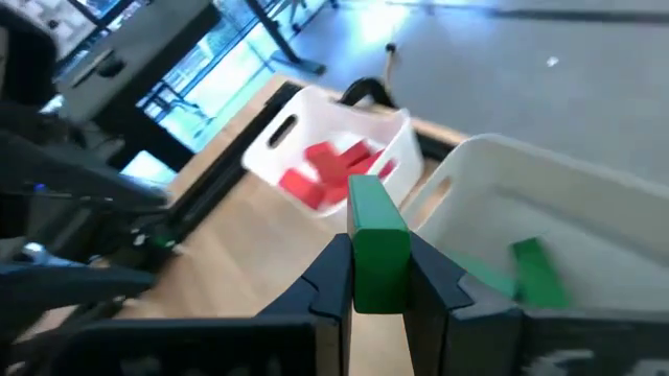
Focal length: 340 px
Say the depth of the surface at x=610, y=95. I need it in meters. The z-distance from the camera to the surface at x=610, y=95 is 1.30 m.
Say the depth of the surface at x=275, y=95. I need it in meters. The z-distance from the camera to the surface at x=275, y=95 is 0.61 m.
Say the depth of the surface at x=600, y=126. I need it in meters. The z-distance from the camera to the surface at x=600, y=126 is 1.25 m.
